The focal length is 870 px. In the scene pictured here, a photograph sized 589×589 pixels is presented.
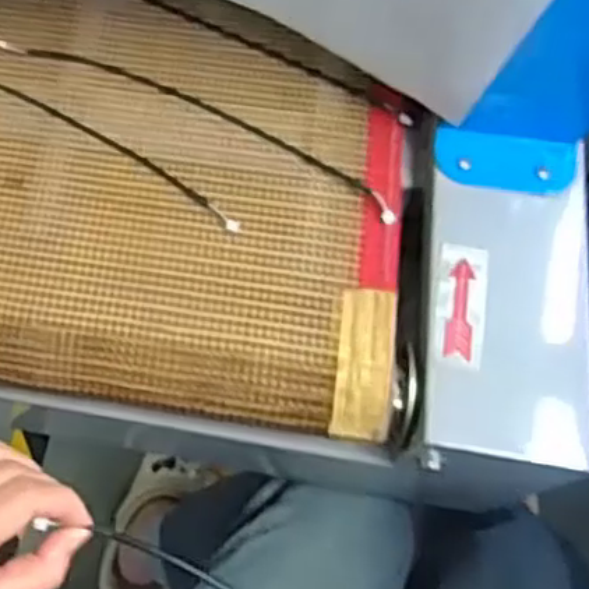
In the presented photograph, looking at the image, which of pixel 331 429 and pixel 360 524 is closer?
pixel 331 429

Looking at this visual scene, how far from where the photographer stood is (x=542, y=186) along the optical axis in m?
0.536

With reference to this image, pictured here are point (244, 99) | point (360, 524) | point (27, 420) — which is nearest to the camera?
point (244, 99)

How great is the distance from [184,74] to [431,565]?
40.3 cm

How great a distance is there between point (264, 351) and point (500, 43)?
20.5 centimetres

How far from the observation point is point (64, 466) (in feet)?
3.383

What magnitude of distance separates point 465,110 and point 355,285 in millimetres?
116

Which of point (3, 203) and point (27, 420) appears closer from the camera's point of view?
point (3, 203)

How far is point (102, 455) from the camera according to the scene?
3.367 feet

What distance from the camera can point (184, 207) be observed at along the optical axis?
1.700 ft

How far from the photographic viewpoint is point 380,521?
625 mm

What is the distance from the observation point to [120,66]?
1.796 ft

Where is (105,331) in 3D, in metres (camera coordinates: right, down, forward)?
(-0.109, 0.021, 0.491)

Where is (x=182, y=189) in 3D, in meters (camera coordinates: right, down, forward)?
(-0.069, -0.064, 0.521)

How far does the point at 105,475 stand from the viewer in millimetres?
1023

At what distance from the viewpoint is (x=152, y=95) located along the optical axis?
543 millimetres

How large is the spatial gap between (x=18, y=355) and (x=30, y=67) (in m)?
0.193

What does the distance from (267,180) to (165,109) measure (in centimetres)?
8.1

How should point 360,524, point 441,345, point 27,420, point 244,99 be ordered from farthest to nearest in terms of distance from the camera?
point 27,420, point 360,524, point 244,99, point 441,345

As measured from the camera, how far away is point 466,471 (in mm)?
641

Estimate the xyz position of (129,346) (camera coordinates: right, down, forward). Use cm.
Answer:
(-9.5, 3.0, 49.2)

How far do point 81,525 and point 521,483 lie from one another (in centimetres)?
33.2

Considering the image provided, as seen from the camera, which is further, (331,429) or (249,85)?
(249,85)
